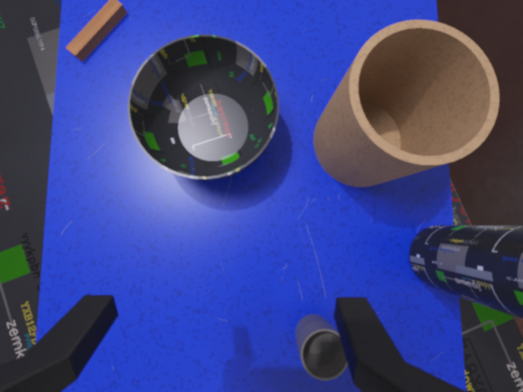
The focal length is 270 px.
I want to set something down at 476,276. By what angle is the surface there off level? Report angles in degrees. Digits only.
90

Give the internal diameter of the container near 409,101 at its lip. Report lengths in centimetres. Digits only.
7.4

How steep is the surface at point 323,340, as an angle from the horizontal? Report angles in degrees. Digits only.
0

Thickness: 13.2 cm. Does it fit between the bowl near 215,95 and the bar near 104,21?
no

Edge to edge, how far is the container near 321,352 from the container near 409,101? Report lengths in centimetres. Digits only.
11.1

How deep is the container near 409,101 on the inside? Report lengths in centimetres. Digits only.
9.0

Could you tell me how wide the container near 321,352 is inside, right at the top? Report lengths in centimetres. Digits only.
3.1

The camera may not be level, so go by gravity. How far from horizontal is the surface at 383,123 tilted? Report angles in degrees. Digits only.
0

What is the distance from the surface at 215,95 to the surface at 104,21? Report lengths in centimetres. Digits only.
11.7

